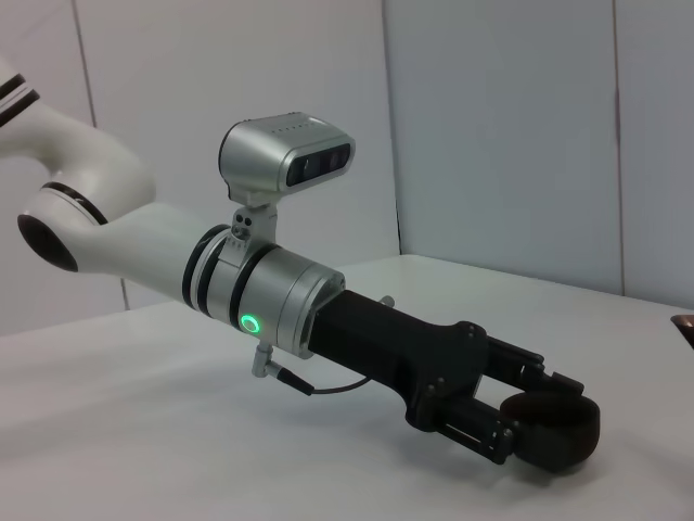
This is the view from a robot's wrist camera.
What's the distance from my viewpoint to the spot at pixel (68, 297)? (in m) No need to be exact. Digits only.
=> 0.78
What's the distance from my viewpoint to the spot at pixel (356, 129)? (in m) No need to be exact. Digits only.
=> 0.93
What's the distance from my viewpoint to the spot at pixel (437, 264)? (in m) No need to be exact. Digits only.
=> 0.92
